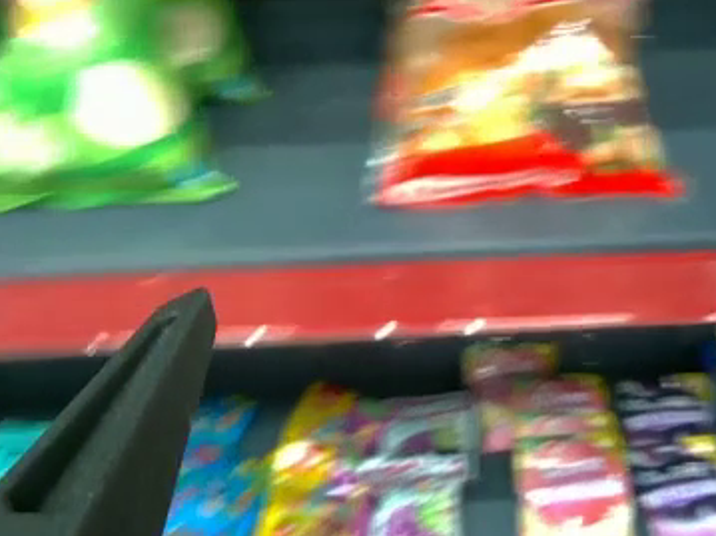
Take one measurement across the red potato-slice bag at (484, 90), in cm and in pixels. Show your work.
Actual size ≈ 15.9 cm
Opposite edges: (381, 90), (643, 90)
Apparent size = 643 - 381 = 262 px
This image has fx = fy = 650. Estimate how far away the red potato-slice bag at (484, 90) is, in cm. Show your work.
Depth = focal length · actual size / apparent size = 650 · 15.9 / 262 = 39.4 cm
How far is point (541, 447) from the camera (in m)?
0.714
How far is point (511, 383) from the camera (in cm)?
80.4
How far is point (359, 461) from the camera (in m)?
0.725
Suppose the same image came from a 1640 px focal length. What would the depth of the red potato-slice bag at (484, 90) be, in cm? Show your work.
Depth = focal length · actual size / apparent size = 1640 · 15.9 / 262 = 99.5 cm
